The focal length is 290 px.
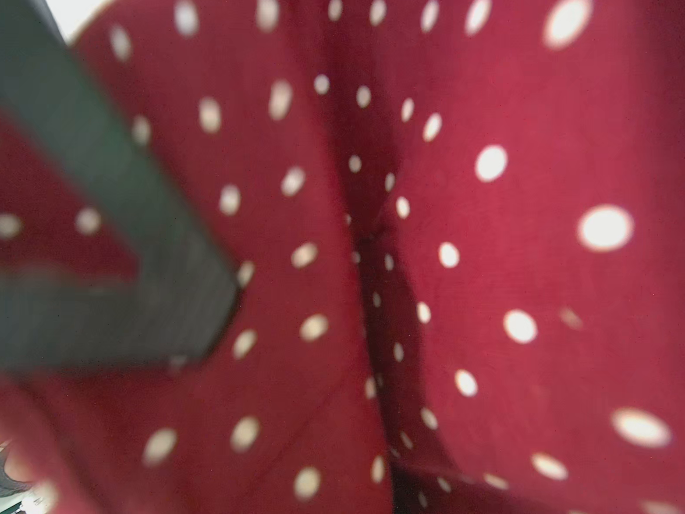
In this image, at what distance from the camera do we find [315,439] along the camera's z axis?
0.060 metres

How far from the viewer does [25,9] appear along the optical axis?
39 mm

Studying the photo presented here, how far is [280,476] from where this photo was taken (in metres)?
0.057

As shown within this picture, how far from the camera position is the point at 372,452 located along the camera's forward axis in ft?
0.207

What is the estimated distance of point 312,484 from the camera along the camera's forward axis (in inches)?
2.31

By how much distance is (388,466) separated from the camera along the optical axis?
6.7cm

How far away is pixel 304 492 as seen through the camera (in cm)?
5.8
